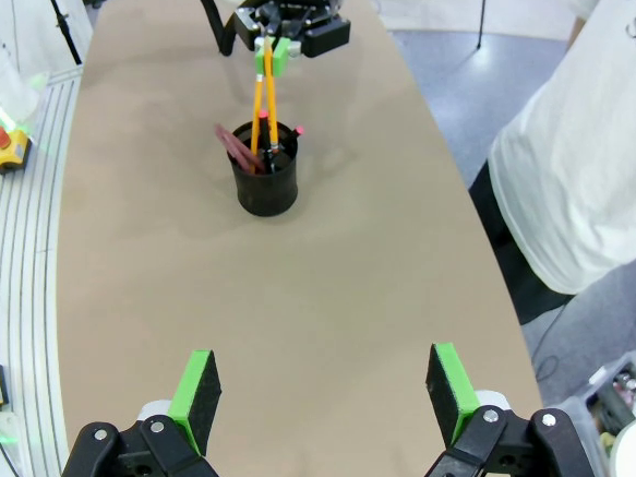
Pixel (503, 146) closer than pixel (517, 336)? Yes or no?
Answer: no
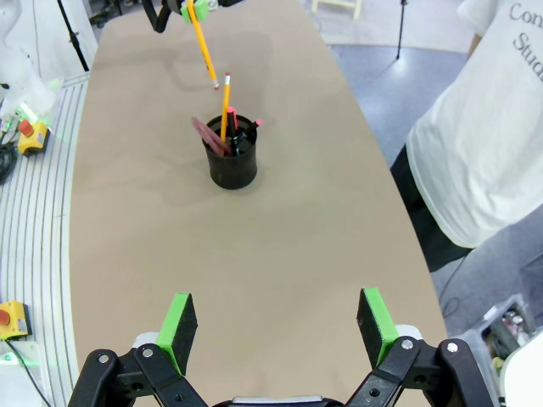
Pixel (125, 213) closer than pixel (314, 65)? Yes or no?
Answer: yes
